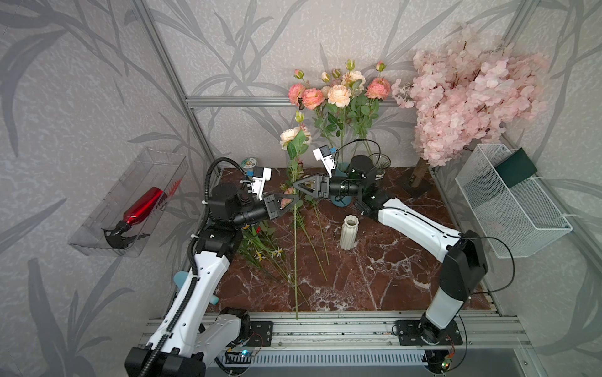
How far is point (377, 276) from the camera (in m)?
0.873
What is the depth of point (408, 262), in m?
0.910
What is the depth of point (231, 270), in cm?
88.8
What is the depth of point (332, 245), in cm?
95.8
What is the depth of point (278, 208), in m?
0.616
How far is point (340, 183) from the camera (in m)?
0.641
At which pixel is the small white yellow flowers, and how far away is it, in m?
(257, 256), 0.853 m
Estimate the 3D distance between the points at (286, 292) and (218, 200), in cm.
49.3
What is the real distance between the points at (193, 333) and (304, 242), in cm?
57.3
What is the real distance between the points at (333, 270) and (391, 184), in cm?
53.7
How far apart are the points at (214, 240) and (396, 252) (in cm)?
71.3
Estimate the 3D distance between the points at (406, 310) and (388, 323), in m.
0.079
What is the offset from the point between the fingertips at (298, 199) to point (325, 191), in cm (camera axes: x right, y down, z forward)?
7.5, -2.2, -2.8
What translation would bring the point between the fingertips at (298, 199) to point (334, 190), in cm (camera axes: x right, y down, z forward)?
10.1, -2.5, -0.5
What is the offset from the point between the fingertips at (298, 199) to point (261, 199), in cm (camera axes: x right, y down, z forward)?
-9.3, -0.1, -5.3
